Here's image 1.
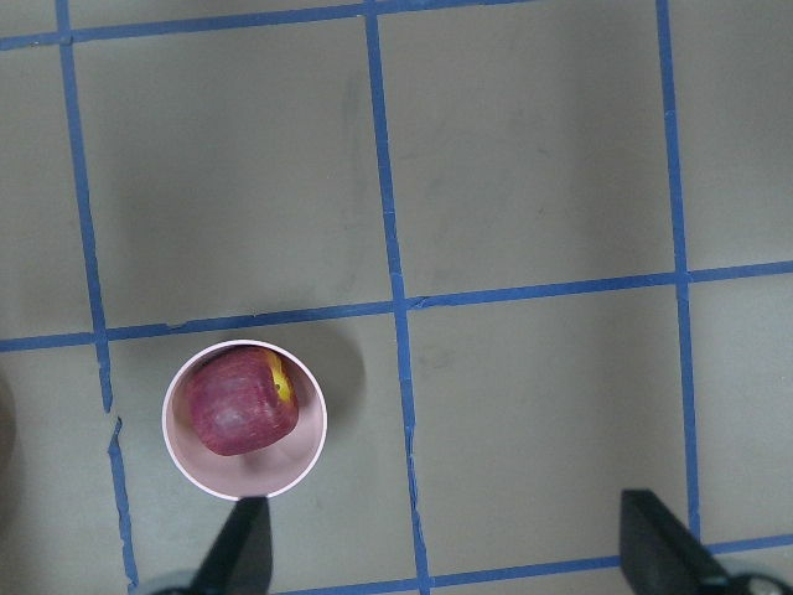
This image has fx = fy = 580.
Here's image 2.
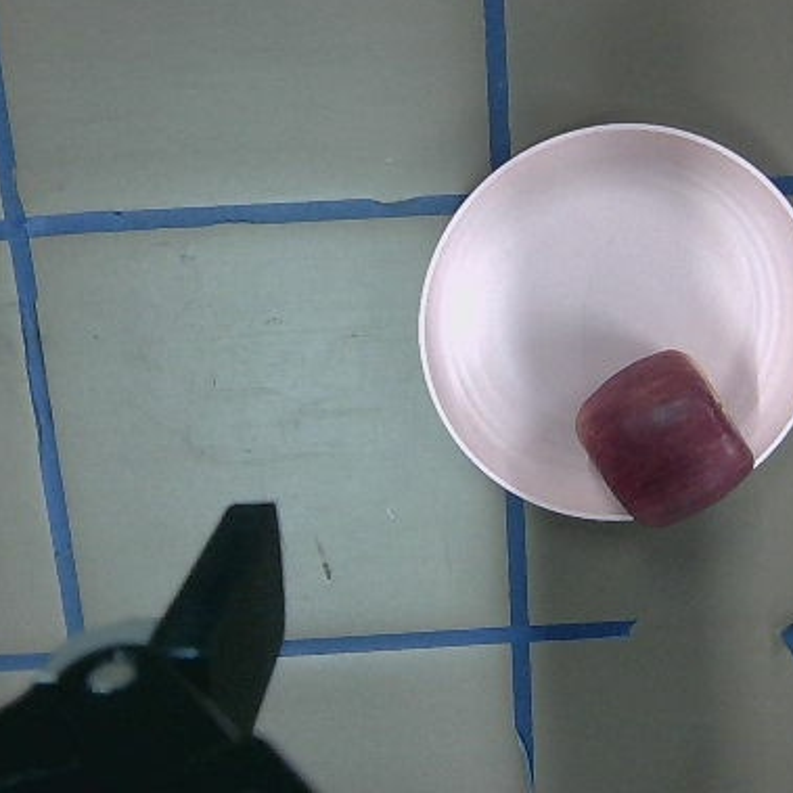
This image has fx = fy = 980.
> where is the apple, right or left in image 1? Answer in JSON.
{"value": "left"}
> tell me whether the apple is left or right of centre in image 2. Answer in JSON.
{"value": "right"}
